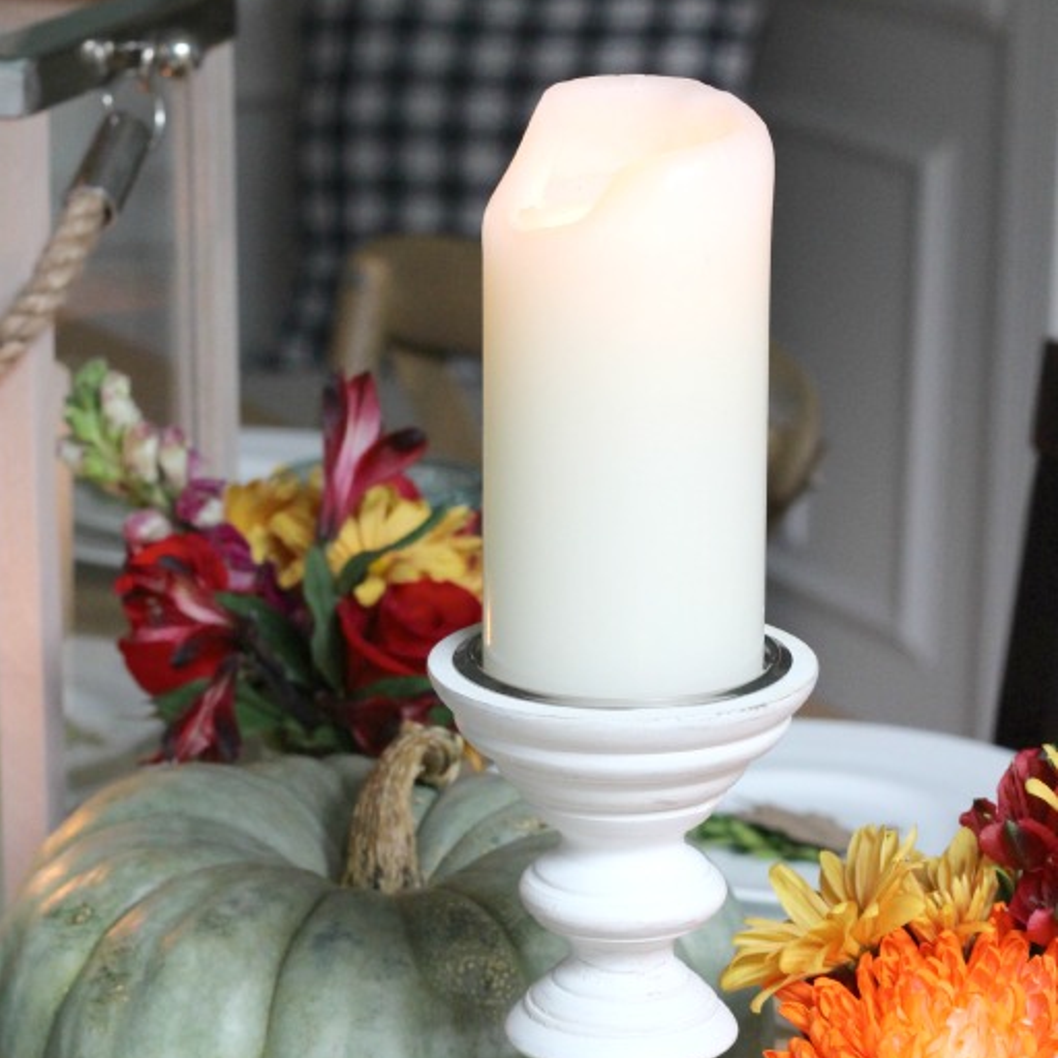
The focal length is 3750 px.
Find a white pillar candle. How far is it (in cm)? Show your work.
Position in the image: (627, 393)
Edges: (620, 703), (639, 77)
Size in the image = √((639 − 620)² + (703 − 77)²) = 626 px
Actual size ≈ 15.7 cm
Depth = focal length × actual size ÷ size in the image = 3750 × 15.7 ÷ 626 = 94.0 cm
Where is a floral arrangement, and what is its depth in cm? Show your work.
Position in the image: (279, 577)
Edges: (65, 445), (449, 718)
Size in the image = √((449 − 65)² + (718 − 445)²) = 471 px
Actual size ≈ 16.2 cm
Depth = focal length × actual size ÷ size in the image = 3750 × 16.2 ÷ 471 = 129.0 cm
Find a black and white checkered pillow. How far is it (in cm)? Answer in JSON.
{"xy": [480, 67], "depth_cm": 348.2}
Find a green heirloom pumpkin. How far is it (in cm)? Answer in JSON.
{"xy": [290, 1048], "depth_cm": 108.1}
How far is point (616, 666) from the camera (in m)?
0.946
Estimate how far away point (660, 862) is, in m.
0.972
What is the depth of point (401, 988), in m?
1.086
